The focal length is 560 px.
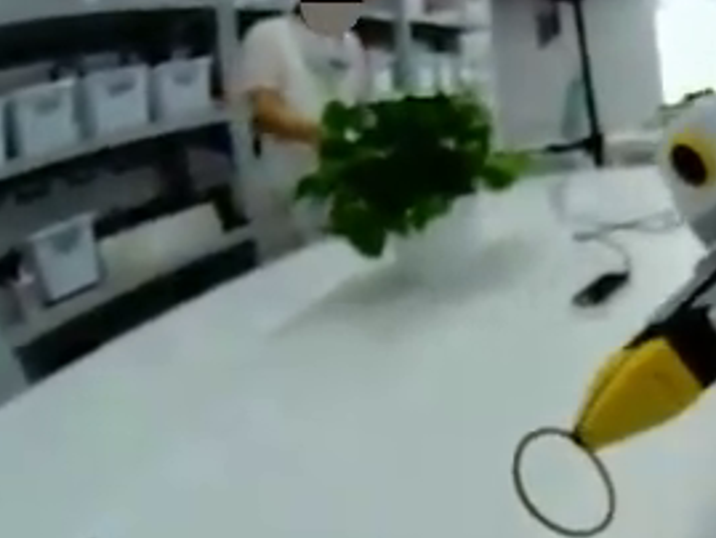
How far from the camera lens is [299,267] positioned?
1.235m

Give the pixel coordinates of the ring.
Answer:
(562, 480)

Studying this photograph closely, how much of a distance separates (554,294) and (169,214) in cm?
252.6

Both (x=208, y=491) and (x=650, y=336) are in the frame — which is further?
(x=208, y=491)

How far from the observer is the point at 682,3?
13.354 feet

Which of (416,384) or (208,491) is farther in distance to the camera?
(416,384)

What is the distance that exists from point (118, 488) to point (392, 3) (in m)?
3.586

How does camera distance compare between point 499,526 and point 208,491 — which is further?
point 208,491

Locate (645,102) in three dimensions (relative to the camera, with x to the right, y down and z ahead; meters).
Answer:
(2.489, -1.576, 4.493)

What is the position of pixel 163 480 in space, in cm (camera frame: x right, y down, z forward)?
(-19.5, 18.6, 48.9)

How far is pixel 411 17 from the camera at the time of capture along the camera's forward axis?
11.618 feet

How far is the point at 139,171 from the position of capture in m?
2.745

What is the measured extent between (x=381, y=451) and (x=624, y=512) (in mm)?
209

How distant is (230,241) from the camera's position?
2567 mm

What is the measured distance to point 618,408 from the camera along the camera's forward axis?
18.3cm

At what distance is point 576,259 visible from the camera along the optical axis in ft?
2.731

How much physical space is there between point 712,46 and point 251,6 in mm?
3877

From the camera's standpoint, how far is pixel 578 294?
25.93 inches
